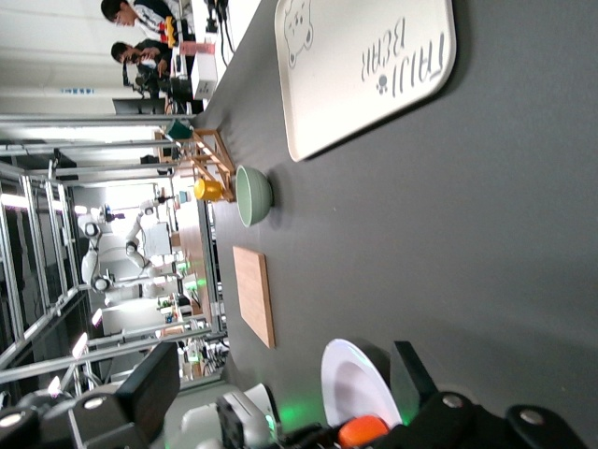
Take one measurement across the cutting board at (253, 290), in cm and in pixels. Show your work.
Actual size ≈ 24.3 cm
Edges: (248, 250), (259, 337)
Size in pixels = √((259 - 248)² + (337 - 250)²) = 88 px
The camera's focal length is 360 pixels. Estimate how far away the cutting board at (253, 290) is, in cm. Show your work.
Depth = focal length × actual size / size in pixels = 360 × 24.3 / 88 = 99.4 cm
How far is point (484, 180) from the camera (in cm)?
27.9
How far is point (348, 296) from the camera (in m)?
0.516
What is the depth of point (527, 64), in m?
0.237
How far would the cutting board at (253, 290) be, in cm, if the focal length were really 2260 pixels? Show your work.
Depth = focal length × actual size / size in pixels = 2260 × 24.3 / 88 = 624.1 cm
